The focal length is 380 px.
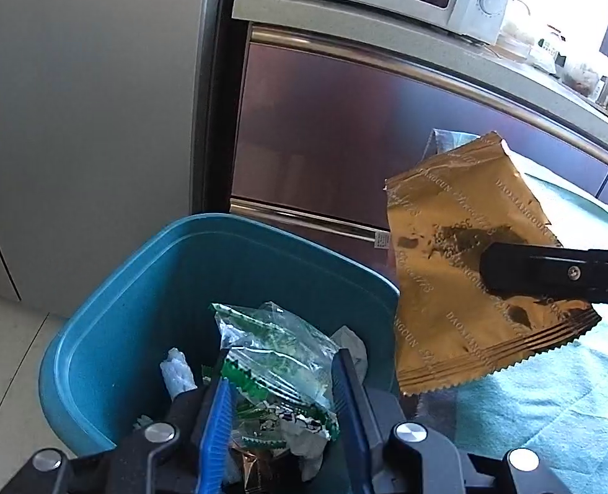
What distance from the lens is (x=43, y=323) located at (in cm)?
85.6

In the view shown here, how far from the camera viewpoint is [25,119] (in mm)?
497

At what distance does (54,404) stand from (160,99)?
0.452 metres

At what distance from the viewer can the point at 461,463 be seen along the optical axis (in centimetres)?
7.0

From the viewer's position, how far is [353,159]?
63.3 centimetres

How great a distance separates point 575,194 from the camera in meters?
0.354

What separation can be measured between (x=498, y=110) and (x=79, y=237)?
0.801 metres

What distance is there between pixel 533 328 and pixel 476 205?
5.7 cm

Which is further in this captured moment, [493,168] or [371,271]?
[371,271]

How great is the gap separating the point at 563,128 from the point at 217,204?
0.669m

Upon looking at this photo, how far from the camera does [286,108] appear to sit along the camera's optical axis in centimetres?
58.3

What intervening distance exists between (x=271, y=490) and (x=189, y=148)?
464mm

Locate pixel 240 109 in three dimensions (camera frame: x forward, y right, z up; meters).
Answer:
(0.591, -0.102, 0.226)

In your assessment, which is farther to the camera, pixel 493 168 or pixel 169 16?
pixel 169 16

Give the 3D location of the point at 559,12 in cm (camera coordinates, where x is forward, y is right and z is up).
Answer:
(85.7, 84.3, 77.5)

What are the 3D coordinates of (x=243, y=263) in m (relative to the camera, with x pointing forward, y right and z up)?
(0.291, -0.047, -0.012)

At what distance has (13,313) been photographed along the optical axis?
2.781 ft

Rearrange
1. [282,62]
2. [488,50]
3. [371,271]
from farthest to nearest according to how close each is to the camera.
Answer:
[488,50] → [282,62] → [371,271]

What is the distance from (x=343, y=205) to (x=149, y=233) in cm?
35.7

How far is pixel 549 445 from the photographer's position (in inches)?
5.03

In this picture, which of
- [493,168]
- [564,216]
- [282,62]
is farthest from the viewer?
[282,62]

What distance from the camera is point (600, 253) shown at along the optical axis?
4.23 inches
